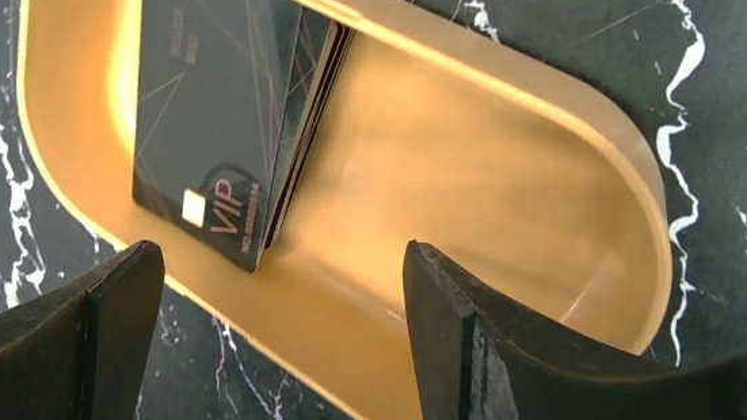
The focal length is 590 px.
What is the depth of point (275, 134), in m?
0.166
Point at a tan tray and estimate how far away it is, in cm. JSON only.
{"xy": [483, 159], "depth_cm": 16.0}
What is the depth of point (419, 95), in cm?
16.1
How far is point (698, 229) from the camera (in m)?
0.145
